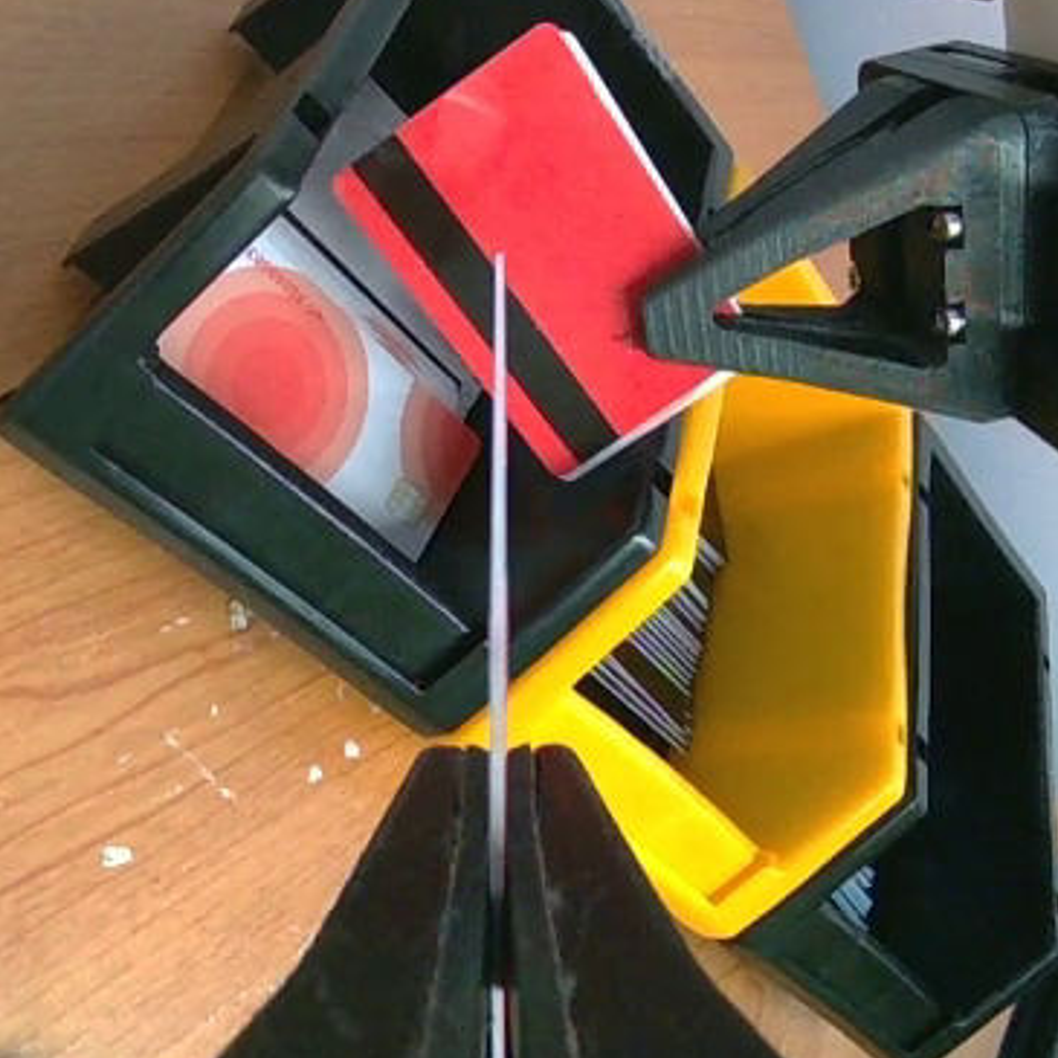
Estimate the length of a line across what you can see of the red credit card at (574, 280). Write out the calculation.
Real span ≈ 8.4 cm
Edges: (442, 98), (672, 415)
Span in pixels = √((672 − 442)² + (415 − 98)²) = 392 px
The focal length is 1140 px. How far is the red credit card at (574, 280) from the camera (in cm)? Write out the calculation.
Depth = focal length × real span / span in pixels = 1140 × 8.4 / 392 = 24.4 cm
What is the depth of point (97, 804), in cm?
21.8
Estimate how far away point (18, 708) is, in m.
0.212
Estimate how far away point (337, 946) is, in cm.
6.1
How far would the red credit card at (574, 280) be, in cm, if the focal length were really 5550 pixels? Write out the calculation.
Depth = focal length × real span / span in pixels = 5550 × 8.4 / 392 = 118.9 cm
